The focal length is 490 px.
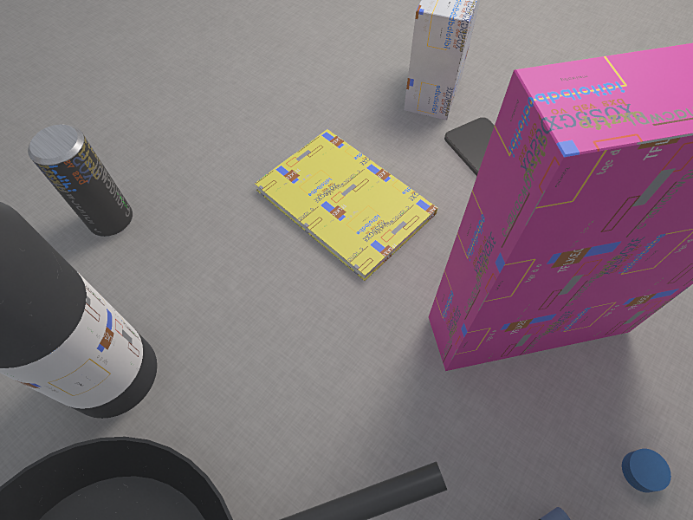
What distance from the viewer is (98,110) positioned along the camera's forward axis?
2.248 feet

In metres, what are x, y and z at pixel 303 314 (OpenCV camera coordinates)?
(-0.046, 0.059, 0.526)

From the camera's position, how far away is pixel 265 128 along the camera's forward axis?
2.183ft

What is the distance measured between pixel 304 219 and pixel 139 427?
277mm

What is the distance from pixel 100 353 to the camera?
1.279 ft

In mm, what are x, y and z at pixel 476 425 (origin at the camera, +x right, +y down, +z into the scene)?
(125, 159, 466)

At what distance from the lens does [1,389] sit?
486 millimetres

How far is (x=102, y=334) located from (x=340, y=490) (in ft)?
0.805

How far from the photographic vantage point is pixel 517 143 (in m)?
0.260

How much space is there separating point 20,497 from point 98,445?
0.073m

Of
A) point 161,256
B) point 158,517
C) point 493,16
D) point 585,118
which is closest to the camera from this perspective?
point 585,118

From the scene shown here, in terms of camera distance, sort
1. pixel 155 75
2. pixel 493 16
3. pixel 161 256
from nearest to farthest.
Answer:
pixel 161 256
pixel 155 75
pixel 493 16

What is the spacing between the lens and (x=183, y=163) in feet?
2.083

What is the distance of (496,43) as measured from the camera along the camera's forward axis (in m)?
0.754

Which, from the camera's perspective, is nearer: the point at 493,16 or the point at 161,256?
the point at 161,256

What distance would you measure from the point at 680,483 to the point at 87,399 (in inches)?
20.94

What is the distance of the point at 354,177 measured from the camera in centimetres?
60.4

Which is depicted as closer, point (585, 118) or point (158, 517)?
point (585, 118)

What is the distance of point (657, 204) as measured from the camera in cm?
27.9

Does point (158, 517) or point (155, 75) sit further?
point (155, 75)

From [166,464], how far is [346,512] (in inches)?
6.47

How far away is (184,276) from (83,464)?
0.209m

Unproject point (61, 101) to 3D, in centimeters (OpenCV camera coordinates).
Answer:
(-40.8, -22.6, 69.4)
